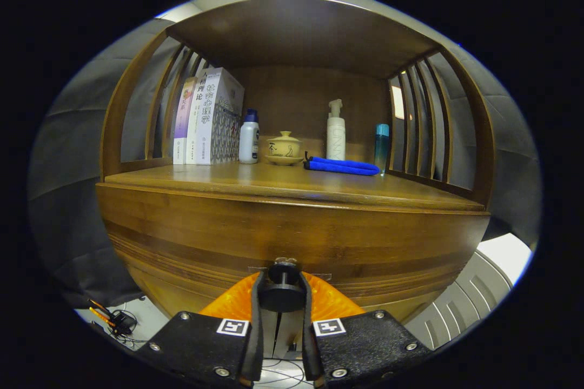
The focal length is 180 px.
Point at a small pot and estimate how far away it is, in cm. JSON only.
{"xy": [285, 145], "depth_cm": 33.8}
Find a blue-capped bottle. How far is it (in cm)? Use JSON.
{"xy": [381, 128], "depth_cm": 33.3}
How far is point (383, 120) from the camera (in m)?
0.40
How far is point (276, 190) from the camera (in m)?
0.13
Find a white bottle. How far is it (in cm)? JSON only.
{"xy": [249, 128], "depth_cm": 32.7}
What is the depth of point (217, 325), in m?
0.06
